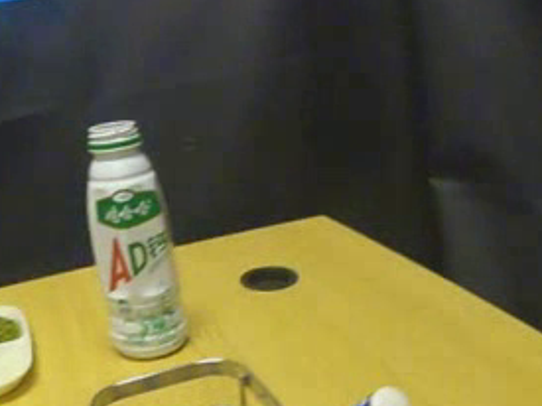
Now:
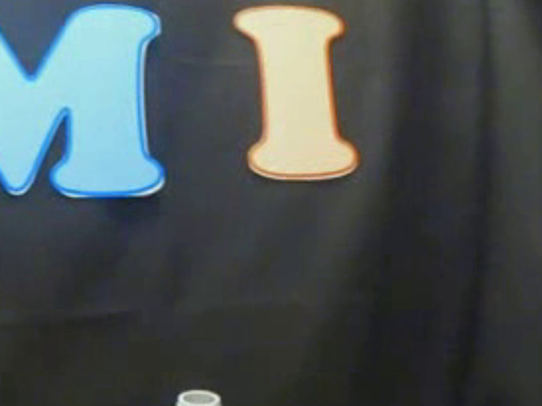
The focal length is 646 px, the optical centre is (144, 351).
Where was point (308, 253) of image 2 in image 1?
[225, 28]
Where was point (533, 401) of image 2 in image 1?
[502, 159]
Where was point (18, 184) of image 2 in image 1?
out of view
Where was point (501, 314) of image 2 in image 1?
[447, 77]
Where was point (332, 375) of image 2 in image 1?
[279, 141]
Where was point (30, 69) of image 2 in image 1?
out of view
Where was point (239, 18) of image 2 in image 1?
out of view
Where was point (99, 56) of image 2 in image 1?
out of view
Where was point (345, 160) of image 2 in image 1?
out of view
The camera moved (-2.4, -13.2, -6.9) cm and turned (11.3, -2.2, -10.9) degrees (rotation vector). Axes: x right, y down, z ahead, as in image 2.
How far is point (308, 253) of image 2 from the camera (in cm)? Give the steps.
Same point in image 1: (225, 28)
Lens distortion: too large to triangulate
Depth by eye ≈ 90.5 cm
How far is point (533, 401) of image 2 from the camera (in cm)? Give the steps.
Same point in image 1: (502, 159)
Lens distortion: too large to triangulate
Depth by eye ≈ 82.3 cm
